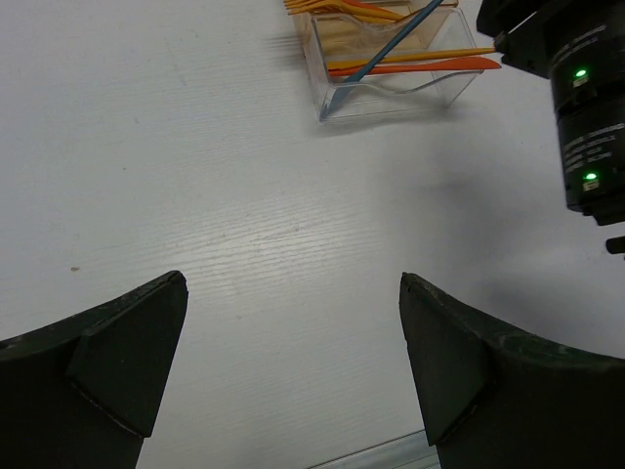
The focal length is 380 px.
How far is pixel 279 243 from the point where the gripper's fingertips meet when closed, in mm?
213

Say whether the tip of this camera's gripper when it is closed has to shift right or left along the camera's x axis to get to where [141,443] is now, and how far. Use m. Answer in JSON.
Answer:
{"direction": "left", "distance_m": 0.042}

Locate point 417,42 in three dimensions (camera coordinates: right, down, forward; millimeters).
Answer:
(131, -229, 444)

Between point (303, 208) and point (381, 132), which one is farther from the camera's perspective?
point (381, 132)

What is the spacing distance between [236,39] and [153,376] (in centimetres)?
39.9

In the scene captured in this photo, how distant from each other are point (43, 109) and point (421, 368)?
41.6 cm

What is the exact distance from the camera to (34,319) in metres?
0.317

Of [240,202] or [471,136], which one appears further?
[471,136]

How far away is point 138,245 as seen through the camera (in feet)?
1.129

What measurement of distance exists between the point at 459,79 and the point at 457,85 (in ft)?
0.043

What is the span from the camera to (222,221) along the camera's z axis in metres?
0.360

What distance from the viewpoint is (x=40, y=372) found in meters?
0.069

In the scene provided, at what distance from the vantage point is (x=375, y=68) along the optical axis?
1.294 ft

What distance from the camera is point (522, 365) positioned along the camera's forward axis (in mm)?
63

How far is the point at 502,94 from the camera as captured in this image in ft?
1.462

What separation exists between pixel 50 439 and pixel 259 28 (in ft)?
1.463

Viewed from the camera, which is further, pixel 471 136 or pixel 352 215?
pixel 471 136

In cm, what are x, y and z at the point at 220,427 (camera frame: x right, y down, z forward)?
(-7.0, 15.5, 31.2)

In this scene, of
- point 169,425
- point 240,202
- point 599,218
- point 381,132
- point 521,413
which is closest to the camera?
point 521,413

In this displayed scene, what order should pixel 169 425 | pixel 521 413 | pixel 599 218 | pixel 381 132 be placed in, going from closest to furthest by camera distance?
pixel 521 413
pixel 599 218
pixel 169 425
pixel 381 132

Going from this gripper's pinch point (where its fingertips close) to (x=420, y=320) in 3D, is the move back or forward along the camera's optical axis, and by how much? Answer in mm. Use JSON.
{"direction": "back", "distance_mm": 29}

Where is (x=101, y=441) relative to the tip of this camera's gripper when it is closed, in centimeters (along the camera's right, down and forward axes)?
(-4.3, 3.1, -6.0)

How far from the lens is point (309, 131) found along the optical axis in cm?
39.8

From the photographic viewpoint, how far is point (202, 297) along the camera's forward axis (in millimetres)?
339

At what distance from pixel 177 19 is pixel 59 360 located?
0.441 metres

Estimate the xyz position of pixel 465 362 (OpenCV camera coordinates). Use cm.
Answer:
(3.6, 2.8, 8.6)

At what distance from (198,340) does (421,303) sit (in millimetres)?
254
